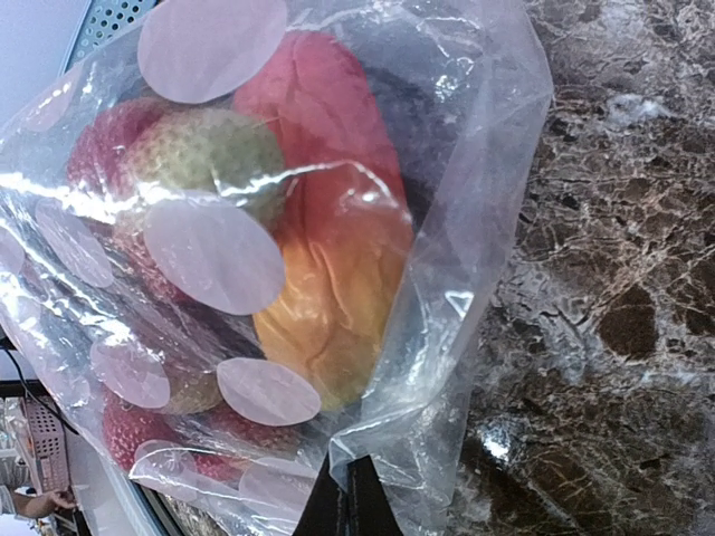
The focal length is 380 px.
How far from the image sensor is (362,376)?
9.5 centimetres

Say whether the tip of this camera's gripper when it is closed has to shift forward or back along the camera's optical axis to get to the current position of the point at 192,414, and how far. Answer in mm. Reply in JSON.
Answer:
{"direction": "forward", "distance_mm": 18}

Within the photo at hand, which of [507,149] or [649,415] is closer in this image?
[649,415]

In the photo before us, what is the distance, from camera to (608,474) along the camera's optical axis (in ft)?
0.239

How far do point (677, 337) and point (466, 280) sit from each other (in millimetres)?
58

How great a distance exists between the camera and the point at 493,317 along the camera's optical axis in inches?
3.90

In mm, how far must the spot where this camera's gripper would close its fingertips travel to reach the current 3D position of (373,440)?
9

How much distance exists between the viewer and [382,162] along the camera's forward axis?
0.094 metres

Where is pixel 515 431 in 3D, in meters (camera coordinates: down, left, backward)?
(0.045, -0.046, -0.091)

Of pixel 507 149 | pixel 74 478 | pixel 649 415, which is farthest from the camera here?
pixel 74 478

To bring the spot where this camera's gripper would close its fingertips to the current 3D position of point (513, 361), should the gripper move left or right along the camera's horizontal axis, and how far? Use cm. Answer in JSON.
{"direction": "right", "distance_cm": 4.4}

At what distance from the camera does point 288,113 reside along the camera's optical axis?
95 millimetres

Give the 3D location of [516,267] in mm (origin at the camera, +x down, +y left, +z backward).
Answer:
(0, -45, -95)

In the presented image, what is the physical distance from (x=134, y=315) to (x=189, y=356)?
0.077 feet

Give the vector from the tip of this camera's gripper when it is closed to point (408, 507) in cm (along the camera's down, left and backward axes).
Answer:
(2.2, -1.8, -0.8)

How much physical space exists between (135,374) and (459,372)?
10.3 centimetres

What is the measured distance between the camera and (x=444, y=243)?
97 millimetres

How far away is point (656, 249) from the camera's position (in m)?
0.071

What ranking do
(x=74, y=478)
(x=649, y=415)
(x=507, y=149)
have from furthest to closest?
(x=74, y=478)
(x=507, y=149)
(x=649, y=415)

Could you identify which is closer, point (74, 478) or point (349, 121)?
point (349, 121)

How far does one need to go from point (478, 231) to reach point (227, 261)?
65mm

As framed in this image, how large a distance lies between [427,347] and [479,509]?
56 millimetres

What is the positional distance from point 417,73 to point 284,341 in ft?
0.294

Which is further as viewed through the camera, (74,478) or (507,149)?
(74,478)

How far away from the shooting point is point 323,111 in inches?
3.71

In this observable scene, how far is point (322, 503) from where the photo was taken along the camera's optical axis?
6.6 centimetres

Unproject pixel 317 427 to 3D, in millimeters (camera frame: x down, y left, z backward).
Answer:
(44, 8, -100)
